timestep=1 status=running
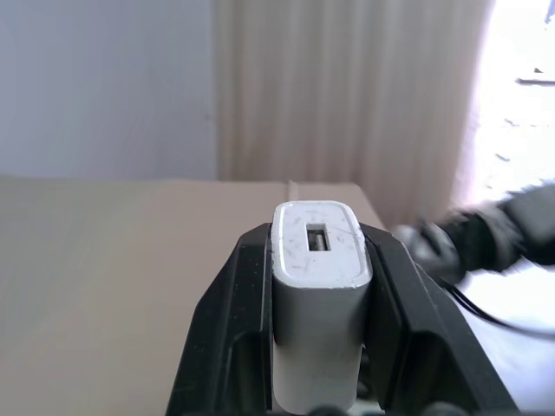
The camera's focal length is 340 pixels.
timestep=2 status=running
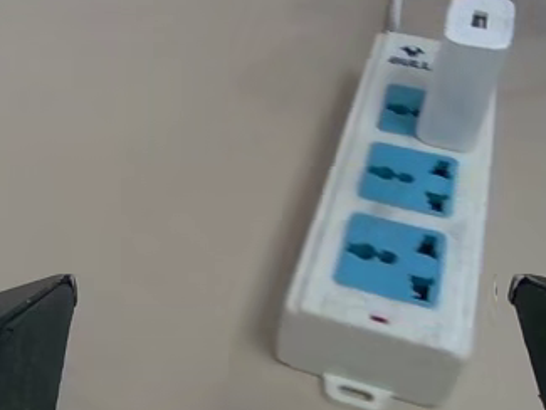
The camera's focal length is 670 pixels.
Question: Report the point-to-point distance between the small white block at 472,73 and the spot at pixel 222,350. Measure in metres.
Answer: ~0.127 metres

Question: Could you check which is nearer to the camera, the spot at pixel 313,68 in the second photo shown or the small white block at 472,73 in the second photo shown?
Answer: The small white block at 472,73 in the second photo shown is closer to the camera.

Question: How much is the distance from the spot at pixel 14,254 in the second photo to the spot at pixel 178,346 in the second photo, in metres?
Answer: Straight line: 0.076 metres.

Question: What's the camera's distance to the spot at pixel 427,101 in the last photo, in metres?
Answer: Somewhere near 0.248 metres.

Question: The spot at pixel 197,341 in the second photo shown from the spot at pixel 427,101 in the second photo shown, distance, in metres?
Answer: Estimated: 0.120 metres.

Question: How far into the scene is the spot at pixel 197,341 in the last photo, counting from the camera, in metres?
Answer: It's about 0.228 metres away.

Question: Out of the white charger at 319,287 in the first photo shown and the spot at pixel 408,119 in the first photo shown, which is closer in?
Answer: The white charger at 319,287 in the first photo shown sits closer.

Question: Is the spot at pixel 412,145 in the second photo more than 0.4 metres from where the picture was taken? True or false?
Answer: False

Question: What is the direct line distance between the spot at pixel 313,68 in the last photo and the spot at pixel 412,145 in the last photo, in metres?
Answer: It comes to 0.114 metres.

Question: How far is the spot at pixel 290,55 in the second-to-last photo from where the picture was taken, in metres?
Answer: About 1.132 metres from the camera.

